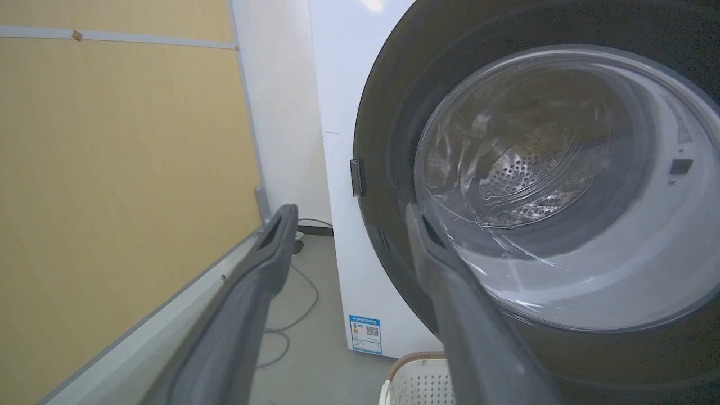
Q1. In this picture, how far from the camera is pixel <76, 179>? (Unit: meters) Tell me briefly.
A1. 0.578 metres.

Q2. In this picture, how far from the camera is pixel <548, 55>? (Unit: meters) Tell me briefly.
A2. 0.327 metres.

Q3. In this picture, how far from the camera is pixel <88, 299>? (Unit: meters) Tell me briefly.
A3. 0.613 metres.

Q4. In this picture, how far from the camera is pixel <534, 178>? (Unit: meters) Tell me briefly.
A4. 0.427 metres.

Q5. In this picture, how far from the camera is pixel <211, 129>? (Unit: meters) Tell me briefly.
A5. 0.904 metres.

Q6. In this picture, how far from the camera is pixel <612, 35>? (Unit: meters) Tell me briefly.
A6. 0.288 metres.

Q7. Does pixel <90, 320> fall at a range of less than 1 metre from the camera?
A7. Yes.

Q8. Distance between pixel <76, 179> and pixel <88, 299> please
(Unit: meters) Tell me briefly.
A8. Somewhere around 0.282 metres.

